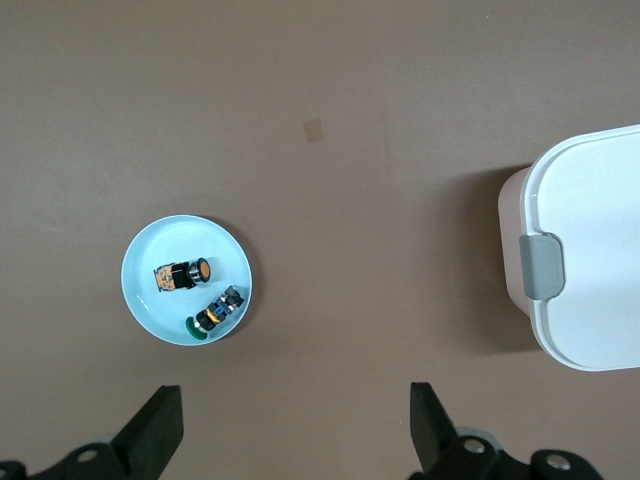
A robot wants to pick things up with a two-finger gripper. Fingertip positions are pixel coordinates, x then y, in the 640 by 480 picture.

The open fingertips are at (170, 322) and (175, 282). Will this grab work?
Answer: No

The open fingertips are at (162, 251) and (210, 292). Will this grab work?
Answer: Yes

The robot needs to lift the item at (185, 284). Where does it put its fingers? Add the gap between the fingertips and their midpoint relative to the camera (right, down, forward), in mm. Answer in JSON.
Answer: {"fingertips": [[181, 254], [190, 294]], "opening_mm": 58, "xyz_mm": [-192, 42, 543]}

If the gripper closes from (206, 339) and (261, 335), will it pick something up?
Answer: No

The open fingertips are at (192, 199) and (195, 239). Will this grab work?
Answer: Yes

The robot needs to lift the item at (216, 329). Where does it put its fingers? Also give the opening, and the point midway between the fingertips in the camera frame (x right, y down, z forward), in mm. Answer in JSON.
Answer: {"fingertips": [[199, 302], [221, 343]], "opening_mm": 66, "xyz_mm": [-159, 112, 548]}

